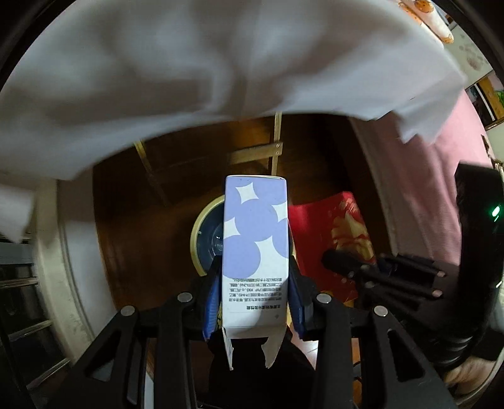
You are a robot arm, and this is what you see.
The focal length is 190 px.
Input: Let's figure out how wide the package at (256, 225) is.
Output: 0.033 m
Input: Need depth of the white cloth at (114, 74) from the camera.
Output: 0.068 m
